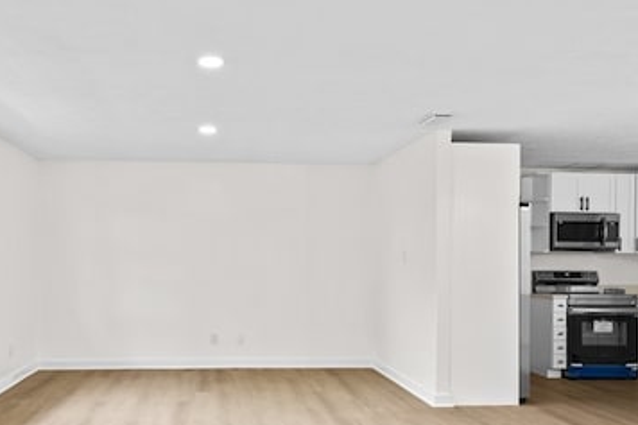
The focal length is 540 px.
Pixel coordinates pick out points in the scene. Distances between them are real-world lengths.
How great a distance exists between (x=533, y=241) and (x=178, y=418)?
4.88 meters

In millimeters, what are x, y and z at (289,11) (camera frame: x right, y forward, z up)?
(-156, 2606, 932)

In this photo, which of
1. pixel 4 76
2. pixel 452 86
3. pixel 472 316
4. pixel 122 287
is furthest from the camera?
pixel 122 287

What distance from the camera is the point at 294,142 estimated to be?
5500 mm

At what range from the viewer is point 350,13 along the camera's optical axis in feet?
8.78

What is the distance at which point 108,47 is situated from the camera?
2866 mm

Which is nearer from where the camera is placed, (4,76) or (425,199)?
(4,76)

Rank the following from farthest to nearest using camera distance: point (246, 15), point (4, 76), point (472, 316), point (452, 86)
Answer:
point (472, 316), point (452, 86), point (4, 76), point (246, 15)

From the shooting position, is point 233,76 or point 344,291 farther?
point 344,291

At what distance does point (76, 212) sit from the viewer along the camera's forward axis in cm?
610

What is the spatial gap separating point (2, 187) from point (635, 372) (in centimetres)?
724

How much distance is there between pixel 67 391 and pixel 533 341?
17.5ft

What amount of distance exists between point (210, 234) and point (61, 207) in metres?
1.82

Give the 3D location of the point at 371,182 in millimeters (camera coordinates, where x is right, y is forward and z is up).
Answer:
(599, 6906, 360)

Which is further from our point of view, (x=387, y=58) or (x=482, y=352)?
(x=482, y=352)

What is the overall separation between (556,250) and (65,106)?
18.5 ft

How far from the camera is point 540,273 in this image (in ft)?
23.4

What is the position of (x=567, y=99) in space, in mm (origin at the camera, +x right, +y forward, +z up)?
(1726, 4320, 792)

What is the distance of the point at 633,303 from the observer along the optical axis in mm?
6772

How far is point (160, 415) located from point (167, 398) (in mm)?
535

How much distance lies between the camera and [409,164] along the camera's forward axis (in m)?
5.74

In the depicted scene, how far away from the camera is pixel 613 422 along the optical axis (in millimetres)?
4852

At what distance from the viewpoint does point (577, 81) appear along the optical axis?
3.91 m
